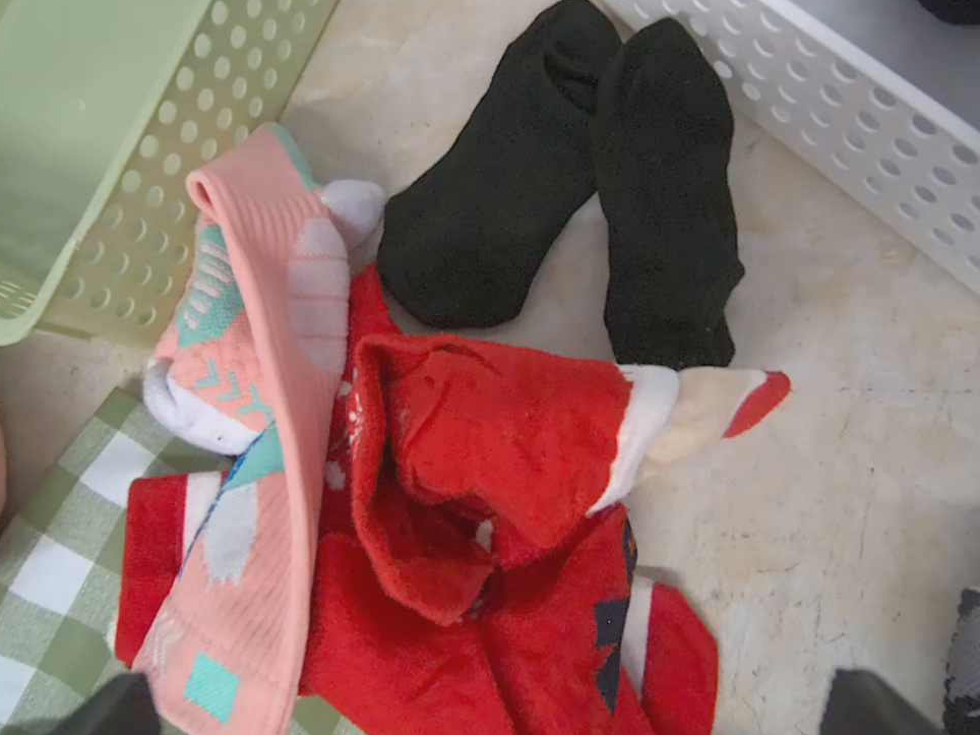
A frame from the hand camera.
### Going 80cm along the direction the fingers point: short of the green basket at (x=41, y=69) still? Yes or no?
No

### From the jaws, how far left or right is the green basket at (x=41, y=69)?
Left by 0.248m

